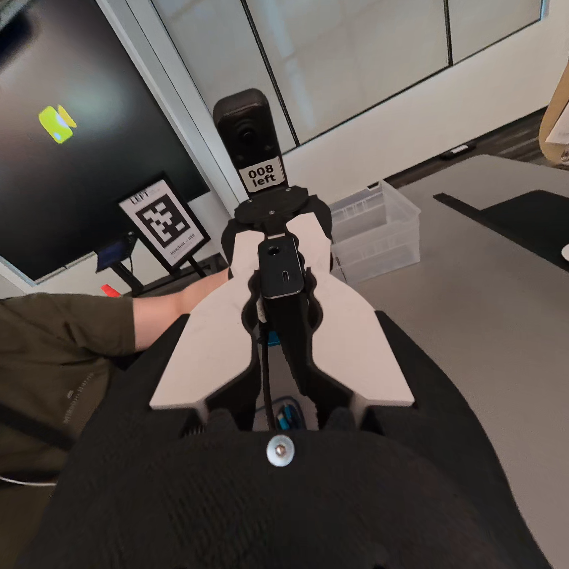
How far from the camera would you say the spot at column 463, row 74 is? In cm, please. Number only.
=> 221.3
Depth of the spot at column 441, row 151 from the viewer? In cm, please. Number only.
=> 254.6
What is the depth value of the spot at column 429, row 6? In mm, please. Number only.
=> 2020
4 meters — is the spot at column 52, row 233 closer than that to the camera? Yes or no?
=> Yes.
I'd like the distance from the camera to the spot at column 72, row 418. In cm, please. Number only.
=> 35.5
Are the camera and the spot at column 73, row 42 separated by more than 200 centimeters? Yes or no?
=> No.
